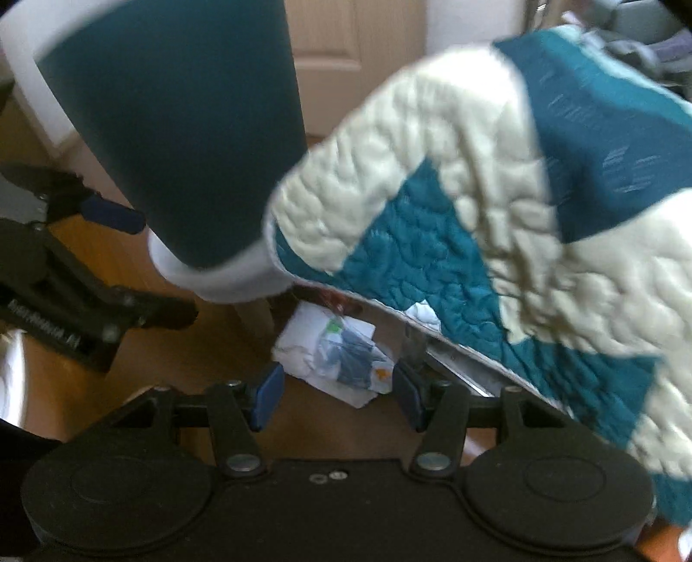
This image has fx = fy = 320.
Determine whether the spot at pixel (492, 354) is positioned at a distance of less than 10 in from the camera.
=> yes
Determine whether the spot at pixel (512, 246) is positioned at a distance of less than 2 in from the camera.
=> no
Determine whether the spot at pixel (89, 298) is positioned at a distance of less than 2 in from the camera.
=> no
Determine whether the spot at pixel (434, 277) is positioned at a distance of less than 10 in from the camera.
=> yes
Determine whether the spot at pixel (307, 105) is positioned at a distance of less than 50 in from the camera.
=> yes
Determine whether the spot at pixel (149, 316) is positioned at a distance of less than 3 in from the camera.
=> no
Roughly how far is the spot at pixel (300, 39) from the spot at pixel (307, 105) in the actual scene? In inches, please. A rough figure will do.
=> 7
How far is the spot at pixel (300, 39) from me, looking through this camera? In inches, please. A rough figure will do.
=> 21
